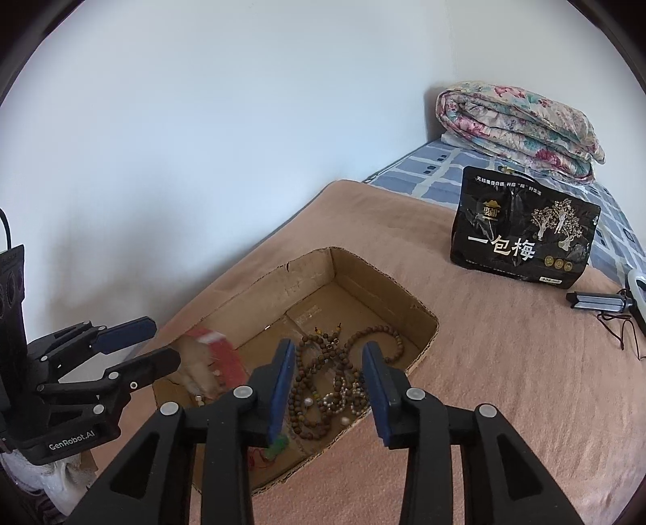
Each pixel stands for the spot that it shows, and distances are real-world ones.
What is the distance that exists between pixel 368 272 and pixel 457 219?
158 millimetres

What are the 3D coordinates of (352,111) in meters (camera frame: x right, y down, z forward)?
(0.065, -0.404, 0.492)

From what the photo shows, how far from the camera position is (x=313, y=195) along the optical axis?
0.51m

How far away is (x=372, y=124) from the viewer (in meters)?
0.57

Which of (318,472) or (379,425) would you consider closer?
(379,425)

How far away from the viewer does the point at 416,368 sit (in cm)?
23.8

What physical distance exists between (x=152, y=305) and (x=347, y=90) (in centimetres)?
59.0

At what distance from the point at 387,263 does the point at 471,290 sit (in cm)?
13.0

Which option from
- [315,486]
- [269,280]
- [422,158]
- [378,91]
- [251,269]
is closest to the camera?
[315,486]

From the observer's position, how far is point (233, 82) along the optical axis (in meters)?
0.27

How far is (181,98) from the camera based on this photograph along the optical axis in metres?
0.23

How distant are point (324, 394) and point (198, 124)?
384mm

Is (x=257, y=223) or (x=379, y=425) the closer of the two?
(x=379, y=425)

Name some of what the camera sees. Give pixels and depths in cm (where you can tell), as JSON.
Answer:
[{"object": "small tripod", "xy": [602, 303]}, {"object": "black snack bag", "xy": [525, 242], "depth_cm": 26.2}, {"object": "folded floral quilt", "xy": [521, 125]}]

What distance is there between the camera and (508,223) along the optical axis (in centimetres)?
26.2

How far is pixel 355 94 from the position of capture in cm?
47.3

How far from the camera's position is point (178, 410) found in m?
0.06

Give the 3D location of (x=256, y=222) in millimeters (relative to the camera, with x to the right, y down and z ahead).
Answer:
(-123, -104, 429)
